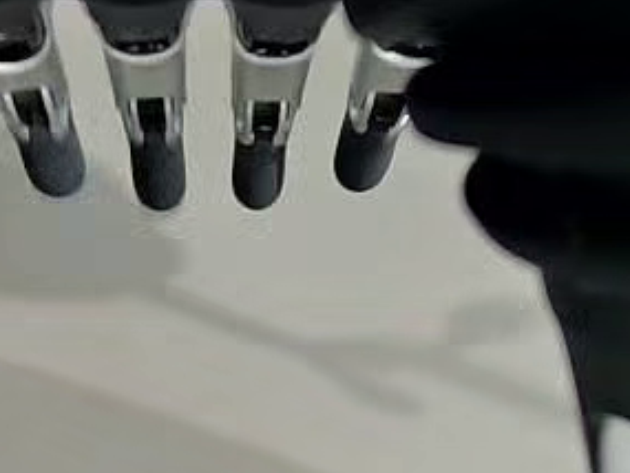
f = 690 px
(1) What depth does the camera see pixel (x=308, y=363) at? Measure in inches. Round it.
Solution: 24 in
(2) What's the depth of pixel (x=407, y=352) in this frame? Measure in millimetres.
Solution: 550 mm
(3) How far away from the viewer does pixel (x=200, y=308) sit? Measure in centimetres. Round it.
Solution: 63 cm
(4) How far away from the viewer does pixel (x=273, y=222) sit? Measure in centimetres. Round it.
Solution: 52 cm
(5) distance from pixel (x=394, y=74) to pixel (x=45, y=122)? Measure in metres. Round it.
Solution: 0.09 m
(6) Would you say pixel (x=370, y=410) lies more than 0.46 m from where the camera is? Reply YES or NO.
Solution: YES
